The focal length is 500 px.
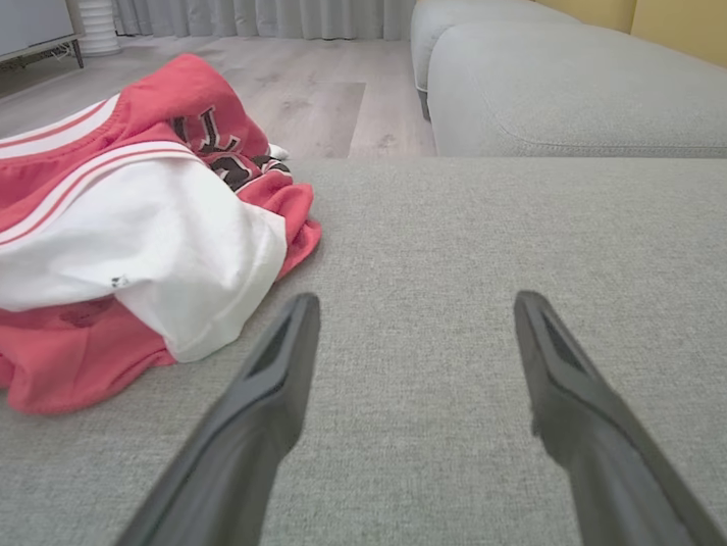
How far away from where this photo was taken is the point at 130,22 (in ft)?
11.628

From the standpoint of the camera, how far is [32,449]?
0.195 meters

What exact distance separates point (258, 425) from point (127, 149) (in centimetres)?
21.4

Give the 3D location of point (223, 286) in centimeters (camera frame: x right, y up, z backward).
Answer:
(-5.8, -0.6, -21.7)

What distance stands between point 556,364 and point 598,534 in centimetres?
2.6

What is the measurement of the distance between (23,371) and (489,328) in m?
0.188

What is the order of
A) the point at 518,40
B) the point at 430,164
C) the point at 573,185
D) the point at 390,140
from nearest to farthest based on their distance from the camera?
1. the point at 573,185
2. the point at 430,164
3. the point at 518,40
4. the point at 390,140

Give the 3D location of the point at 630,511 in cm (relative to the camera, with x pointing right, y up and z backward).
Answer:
(3.3, -3.0, -5.9)

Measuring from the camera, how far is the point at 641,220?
302mm

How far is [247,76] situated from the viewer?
244.9 centimetres

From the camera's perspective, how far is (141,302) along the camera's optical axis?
7.91 inches

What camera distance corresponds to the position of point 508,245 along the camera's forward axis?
0.285 m

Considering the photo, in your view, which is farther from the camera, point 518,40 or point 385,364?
point 518,40

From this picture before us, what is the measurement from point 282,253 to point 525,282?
125 millimetres

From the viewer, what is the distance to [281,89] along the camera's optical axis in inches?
87.99

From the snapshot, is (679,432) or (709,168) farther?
(709,168)

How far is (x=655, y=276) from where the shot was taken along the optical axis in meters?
0.252

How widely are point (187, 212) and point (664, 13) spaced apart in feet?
5.030

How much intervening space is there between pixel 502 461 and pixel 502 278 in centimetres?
10.9

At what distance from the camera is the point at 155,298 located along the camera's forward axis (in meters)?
0.198

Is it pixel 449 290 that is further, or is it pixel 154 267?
pixel 449 290

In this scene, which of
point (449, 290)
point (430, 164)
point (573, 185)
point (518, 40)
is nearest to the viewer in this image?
point (449, 290)

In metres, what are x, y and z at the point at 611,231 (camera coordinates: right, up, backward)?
(0.152, 0.026, -0.293)
